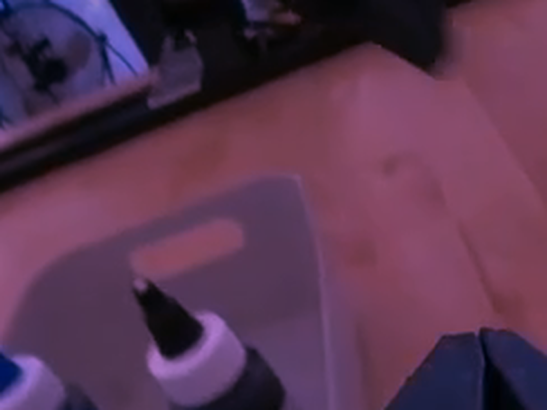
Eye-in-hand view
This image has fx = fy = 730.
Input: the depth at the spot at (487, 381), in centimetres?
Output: About 8.4 cm.
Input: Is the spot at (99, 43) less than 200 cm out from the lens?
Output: nope
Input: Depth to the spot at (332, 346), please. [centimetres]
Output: It's roughly 27.1 cm from the lens.
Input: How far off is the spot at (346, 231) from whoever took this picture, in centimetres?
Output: It's about 43.1 cm away.
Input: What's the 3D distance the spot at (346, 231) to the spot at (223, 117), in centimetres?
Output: Approximately 25.8 cm.
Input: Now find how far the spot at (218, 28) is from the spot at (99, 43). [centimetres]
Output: 293.8 cm
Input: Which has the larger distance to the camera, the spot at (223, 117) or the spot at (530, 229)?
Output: It would be the spot at (223, 117).
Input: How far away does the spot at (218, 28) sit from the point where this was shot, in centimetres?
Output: It's about 66.8 cm away.
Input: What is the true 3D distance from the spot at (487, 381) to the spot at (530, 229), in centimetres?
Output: My estimate is 29.4 cm.
